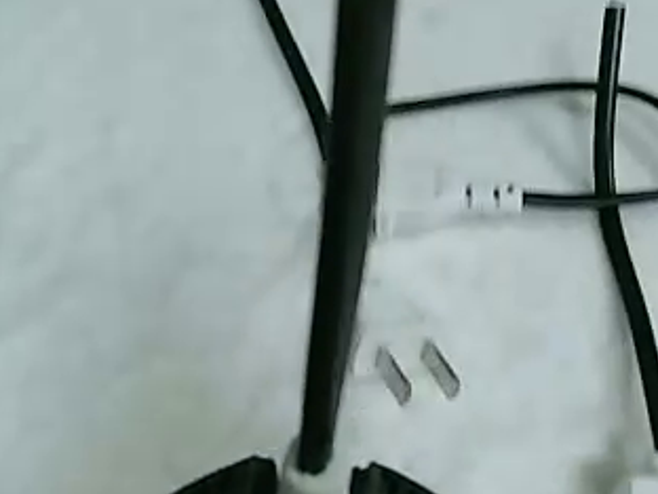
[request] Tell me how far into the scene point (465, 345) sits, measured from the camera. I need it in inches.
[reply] Roughly 9.5 in.
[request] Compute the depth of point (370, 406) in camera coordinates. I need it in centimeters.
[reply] Roughly 23.0 cm.
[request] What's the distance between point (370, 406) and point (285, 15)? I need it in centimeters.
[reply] It's about 15.6 cm.
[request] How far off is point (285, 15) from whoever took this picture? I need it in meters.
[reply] Depth: 0.331 m.
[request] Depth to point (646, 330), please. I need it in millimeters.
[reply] 234 mm or so.
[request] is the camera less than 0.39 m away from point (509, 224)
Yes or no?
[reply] yes
